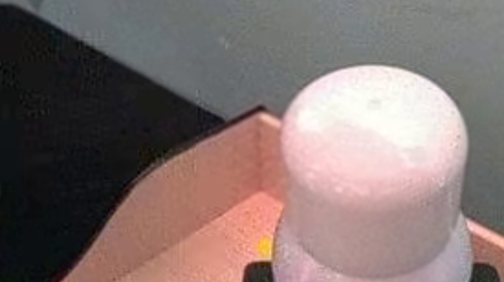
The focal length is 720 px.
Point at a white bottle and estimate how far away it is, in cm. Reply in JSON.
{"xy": [372, 253], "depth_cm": 12.5}
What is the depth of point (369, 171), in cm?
11.8
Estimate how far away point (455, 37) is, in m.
0.454
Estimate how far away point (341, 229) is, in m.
0.123
